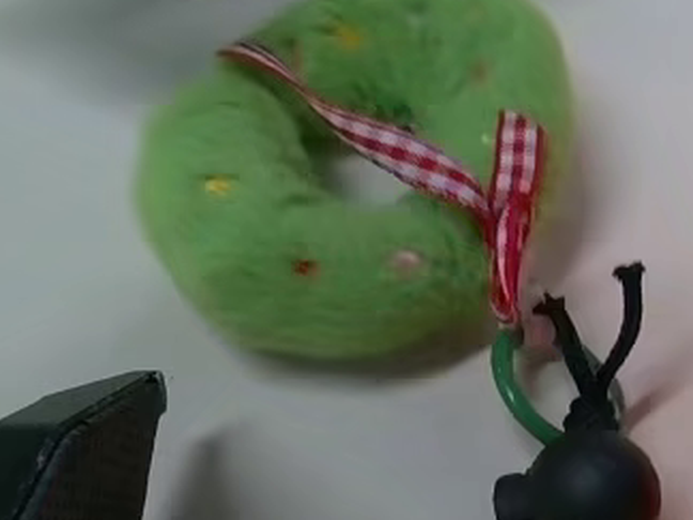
### Taking depth into account, what's the distance between the point at (255,35) and the black stopper seen at (580,493)?
8.9 cm

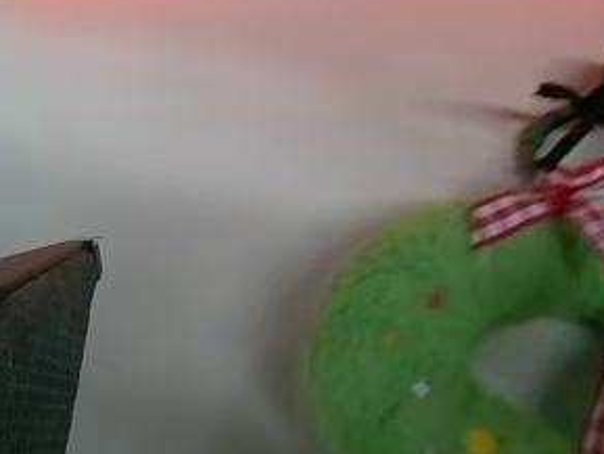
### Taking depth into account, what's the distance between the point at (272,227) and the point at (19,3)?
8.9 cm

